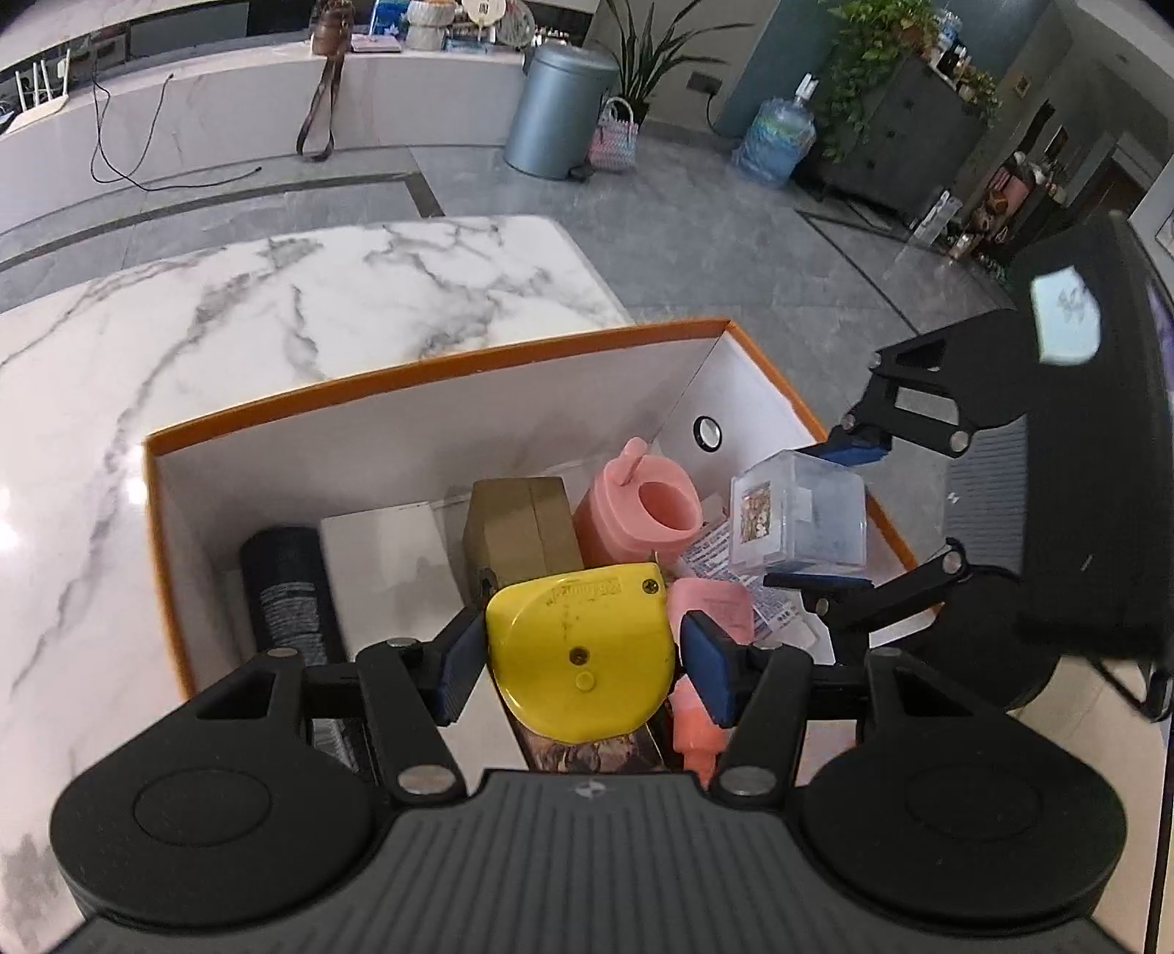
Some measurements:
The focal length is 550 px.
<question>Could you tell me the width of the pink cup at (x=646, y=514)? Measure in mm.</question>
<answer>56 millimetres</answer>
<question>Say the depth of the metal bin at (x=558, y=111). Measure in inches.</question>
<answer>50.1 inches</answer>
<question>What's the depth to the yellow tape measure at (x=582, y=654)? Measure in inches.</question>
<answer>5.7 inches</answer>
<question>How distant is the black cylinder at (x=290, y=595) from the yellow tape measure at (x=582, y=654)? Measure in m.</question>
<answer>0.152 metres</answer>
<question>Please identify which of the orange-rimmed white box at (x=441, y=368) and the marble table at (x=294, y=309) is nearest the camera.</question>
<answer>the orange-rimmed white box</answer>
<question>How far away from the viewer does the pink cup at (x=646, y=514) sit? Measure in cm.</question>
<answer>25.7 centimetres</answer>
